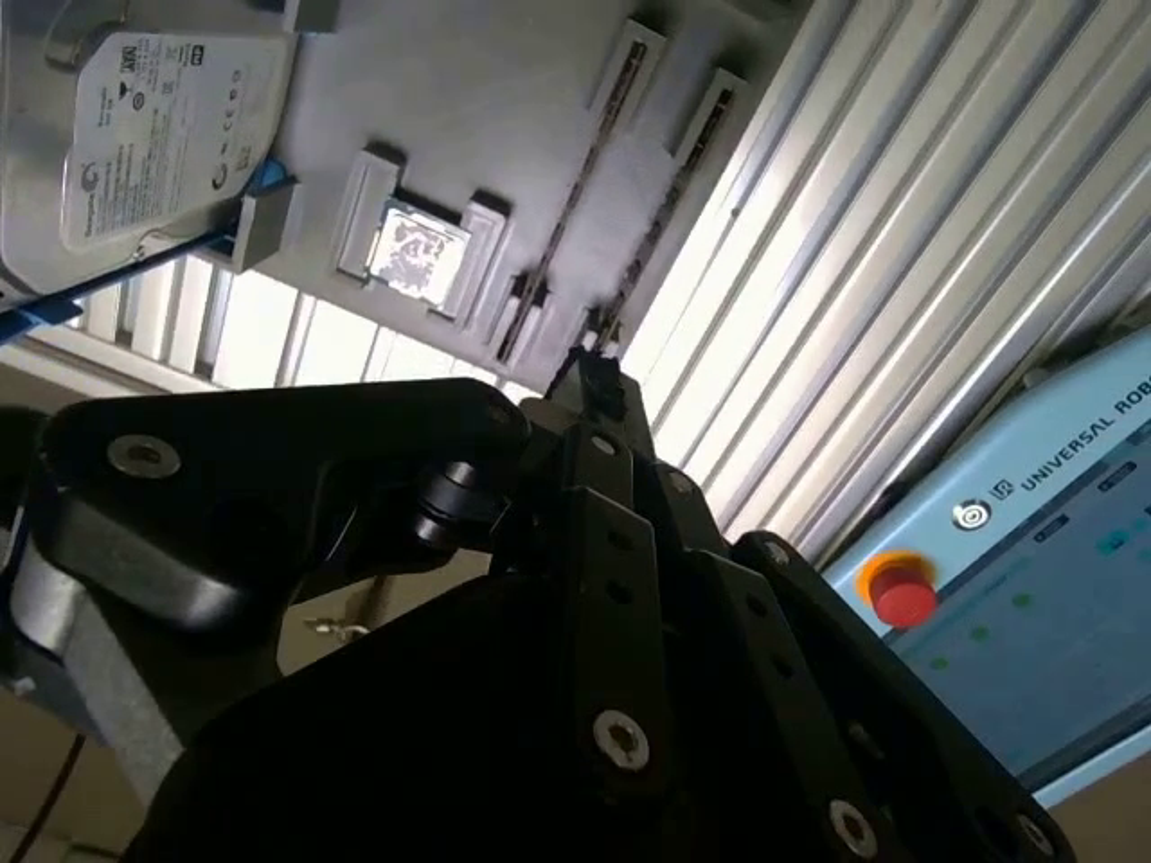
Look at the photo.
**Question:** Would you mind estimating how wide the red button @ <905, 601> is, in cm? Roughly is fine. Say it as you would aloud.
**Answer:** Three centimetres.

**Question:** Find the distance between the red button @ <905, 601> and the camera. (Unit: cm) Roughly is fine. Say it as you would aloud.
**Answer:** Thirty-three centimetres.

